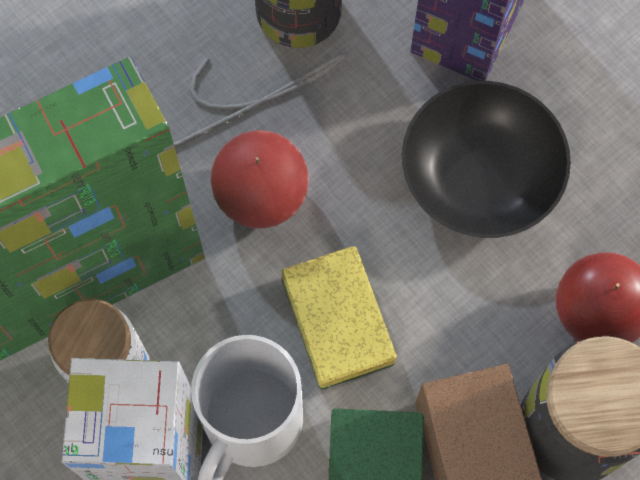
Judging by the image, how wide do you think the sponge located at 338,317 is (centimetres)? Answer in JSON.
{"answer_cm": 6.4}

Which sits in front relative to the camera, the box located at 131,421 or the mug? Answer in JSON.
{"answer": "box"}

How much does the sponge located at 338,317 measure along its longest side (centimetres)? Answer in JSON.
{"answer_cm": 9.9}

Please tell me the depth of the sponge located at 338,317 as seen from the camera. In centimetres, please. Answer in JSON.
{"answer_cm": 102.9}

